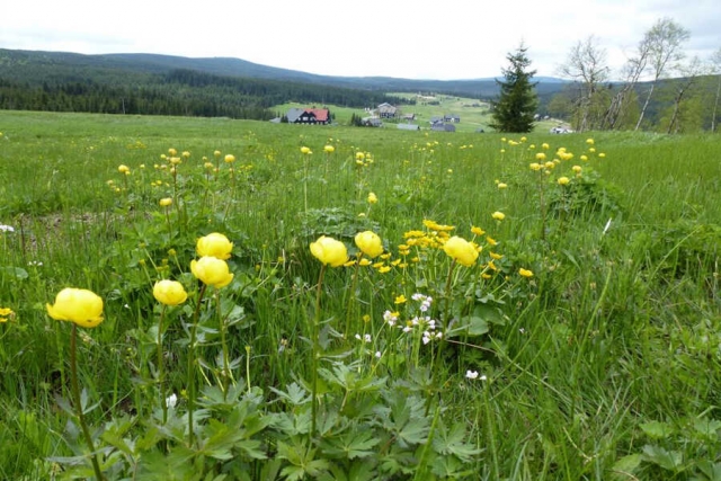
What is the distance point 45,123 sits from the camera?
66.2 feet

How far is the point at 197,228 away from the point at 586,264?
1.91 metres

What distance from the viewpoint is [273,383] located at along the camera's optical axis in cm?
148

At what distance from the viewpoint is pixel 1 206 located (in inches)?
138

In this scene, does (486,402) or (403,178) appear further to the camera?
(403,178)

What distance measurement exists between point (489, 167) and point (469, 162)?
58 centimetres

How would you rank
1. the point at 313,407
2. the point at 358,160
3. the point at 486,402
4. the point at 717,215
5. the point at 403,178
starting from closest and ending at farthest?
1. the point at 313,407
2. the point at 486,402
3. the point at 717,215
4. the point at 358,160
5. the point at 403,178

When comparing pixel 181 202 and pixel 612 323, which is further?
pixel 181 202

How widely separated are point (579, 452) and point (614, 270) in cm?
120

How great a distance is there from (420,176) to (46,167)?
4.83 meters

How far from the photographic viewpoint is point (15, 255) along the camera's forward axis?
7.19ft

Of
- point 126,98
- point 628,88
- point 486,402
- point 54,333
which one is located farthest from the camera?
point 126,98

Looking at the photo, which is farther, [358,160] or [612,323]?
[358,160]

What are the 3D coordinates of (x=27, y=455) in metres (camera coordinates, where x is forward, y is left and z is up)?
(1.10, 0.82, -0.53)

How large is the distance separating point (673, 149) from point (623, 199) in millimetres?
4440

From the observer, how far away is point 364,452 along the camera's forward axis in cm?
92

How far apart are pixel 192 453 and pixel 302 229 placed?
5.72 ft

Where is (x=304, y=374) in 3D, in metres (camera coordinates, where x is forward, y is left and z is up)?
(1.45, 0.18, -0.44)

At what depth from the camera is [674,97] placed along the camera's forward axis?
42.5 meters

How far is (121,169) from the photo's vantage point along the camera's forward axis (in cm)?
248

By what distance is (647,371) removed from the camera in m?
1.42

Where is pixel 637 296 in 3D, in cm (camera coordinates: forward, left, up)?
(184, -114, -23)

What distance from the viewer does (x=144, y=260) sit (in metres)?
1.93
